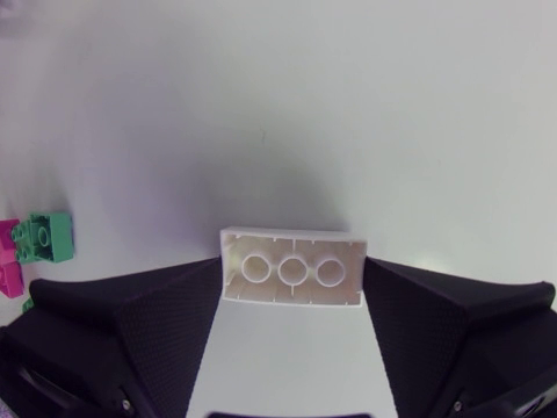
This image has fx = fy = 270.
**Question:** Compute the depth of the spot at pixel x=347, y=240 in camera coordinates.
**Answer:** 11.6 cm

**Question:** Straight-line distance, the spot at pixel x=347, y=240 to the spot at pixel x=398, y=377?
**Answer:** 6.4 cm

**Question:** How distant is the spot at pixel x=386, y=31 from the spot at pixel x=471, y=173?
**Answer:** 9.7 cm

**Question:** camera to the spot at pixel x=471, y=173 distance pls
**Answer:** 12.1 cm

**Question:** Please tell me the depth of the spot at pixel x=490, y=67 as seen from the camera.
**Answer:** 11.4 cm

